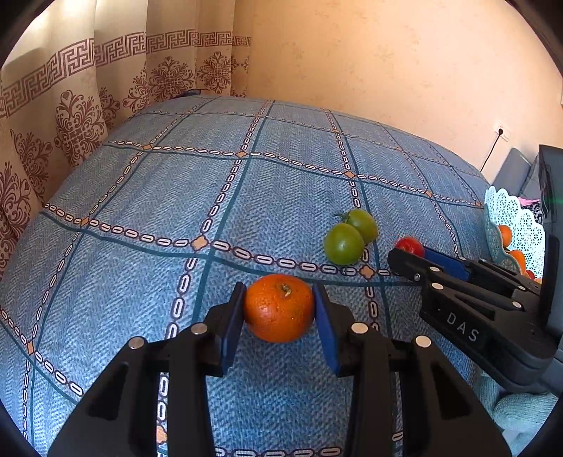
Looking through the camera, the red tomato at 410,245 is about 15.0 centimeters away.
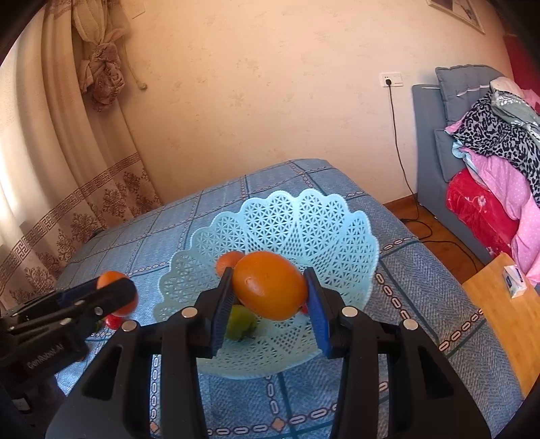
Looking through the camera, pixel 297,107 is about 96.9 centimeters away.
